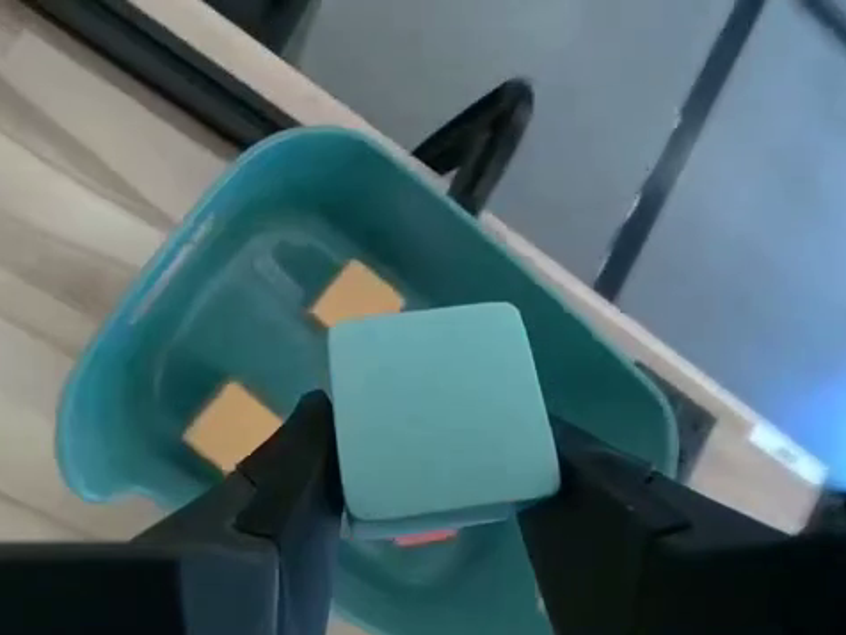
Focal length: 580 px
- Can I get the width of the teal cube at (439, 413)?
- 0.031 metres
